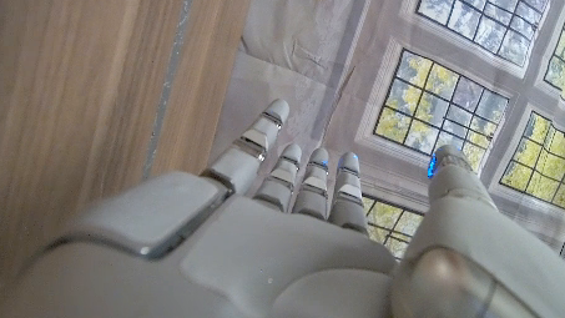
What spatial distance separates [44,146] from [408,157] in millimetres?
532

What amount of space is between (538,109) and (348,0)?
1.571 ft

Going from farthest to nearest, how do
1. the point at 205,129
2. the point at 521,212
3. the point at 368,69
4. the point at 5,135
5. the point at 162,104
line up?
the point at 521,212 > the point at 368,69 > the point at 205,129 > the point at 162,104 > the point at 5,135

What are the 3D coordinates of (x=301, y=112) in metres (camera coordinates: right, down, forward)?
(0.039, -0.081, 0.525)

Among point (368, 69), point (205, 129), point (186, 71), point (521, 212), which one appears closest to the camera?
point (186, 71)

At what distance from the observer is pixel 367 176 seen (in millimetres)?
544

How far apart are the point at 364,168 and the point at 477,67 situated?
0.30 meters

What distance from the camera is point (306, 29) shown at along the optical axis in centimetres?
50.4

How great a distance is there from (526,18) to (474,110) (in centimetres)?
20.6

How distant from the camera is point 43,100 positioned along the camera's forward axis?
14.9cm

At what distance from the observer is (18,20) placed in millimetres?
126

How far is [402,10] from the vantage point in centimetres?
48.6

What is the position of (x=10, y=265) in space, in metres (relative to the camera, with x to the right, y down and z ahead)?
(-0.132, 0.048, 0.164)

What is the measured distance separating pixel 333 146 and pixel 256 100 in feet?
0.55

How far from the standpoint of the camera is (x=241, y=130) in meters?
0.53

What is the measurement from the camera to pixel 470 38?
494mm

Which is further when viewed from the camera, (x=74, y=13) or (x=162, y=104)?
(x=162, y=104)

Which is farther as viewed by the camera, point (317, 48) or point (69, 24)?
point (317, 48)

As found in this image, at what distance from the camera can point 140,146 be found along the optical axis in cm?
25.9

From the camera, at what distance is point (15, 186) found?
151 millimetres

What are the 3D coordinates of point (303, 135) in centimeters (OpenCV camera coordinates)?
(4.4, -4.2, 53.0)

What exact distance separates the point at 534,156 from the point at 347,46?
1.636 ft

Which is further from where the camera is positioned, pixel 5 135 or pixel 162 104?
pixel 162 104
